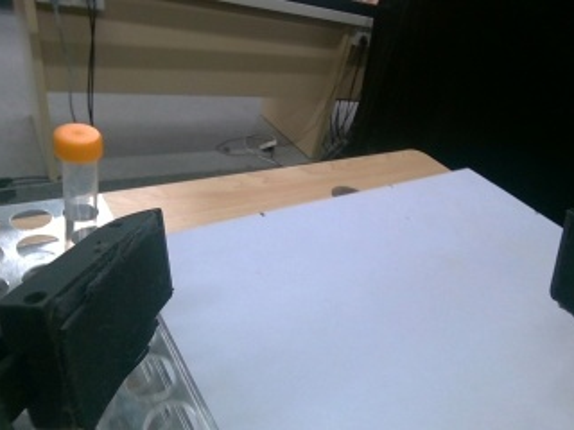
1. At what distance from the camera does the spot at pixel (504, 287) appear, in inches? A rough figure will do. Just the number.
15
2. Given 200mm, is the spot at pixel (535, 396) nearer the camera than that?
no
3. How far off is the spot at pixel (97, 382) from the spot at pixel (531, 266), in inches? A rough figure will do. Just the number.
19
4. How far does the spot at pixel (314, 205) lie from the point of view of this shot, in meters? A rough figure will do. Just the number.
0.43
